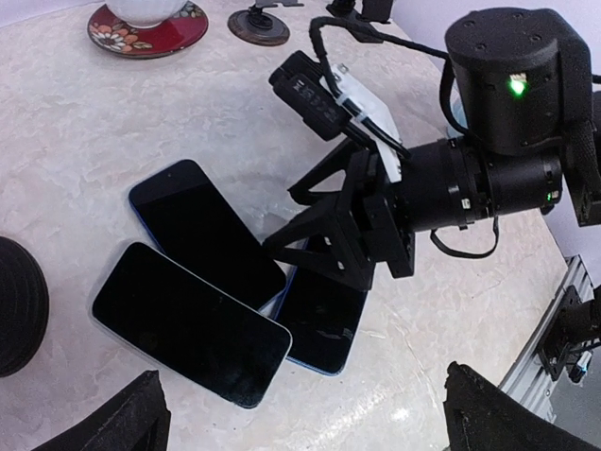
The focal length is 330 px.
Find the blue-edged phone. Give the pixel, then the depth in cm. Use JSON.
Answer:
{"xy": [324, 329], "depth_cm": 26.8}

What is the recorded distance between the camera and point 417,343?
30.2 centimetres

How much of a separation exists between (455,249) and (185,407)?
0.336m

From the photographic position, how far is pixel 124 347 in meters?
0.212

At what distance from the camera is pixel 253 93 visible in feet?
1.207

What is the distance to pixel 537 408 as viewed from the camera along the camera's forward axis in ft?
1.046

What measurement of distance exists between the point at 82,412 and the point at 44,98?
0.306m

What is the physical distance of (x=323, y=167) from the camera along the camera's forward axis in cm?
26.8

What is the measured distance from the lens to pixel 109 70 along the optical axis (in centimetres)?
31.0

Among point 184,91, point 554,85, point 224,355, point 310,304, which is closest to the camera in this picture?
point 554,85

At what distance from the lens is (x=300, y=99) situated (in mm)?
182

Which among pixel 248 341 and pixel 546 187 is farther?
pixel 248 341

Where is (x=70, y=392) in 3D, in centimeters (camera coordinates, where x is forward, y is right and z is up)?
(18.1, -16.7, -12.2)

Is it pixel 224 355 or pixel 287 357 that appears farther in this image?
pixel 287 357

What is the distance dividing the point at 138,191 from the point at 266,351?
0.547 ft

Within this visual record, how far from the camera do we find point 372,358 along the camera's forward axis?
0.917ft

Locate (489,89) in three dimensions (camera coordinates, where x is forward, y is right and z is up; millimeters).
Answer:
(126, 86, 62)

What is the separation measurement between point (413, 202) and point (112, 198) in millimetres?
238
